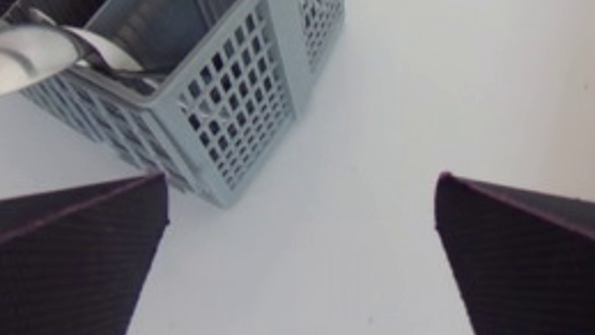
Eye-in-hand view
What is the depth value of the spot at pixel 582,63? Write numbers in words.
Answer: Twenty-eight centimetres.
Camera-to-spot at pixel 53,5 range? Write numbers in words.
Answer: Twenty-three centimetres.
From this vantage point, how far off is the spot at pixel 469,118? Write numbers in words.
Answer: Twenty-eight centimetres.
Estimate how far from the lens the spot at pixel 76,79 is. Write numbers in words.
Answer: Eighteen centimetres.
